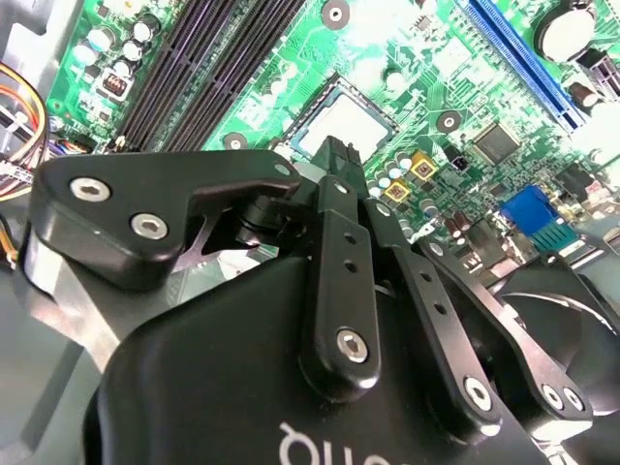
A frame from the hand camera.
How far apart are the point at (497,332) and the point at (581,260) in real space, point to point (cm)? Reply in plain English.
As the crow flies, the point at (497,332) to the point at (581,260) is 12.7 cm.
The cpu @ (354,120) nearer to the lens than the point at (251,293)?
No
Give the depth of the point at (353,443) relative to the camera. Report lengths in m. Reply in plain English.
Along the camera's viewing axis, the point at (353,443) is 0.061 m out.
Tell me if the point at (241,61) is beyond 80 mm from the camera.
Yes
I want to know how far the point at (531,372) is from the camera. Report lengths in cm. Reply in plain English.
Measured from the camera, the point at (531,372) is 9.6 cm away.
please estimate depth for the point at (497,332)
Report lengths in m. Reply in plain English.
Seen from the camera, the point at (497,332) lies at a depth of 0.106 m.
